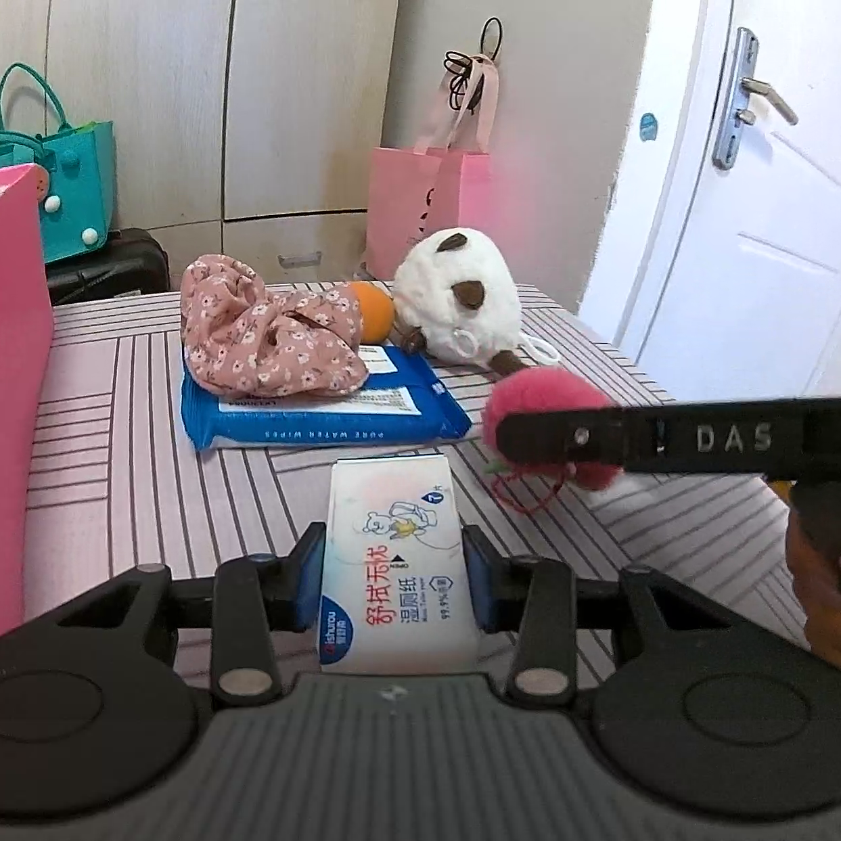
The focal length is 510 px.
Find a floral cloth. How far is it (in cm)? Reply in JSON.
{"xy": [254, 340], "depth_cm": 19.3}
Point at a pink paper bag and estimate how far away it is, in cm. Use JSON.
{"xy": [426, 187], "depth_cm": 76.2}
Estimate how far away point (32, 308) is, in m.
0.209
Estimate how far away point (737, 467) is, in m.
0.103
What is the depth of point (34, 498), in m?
0.171
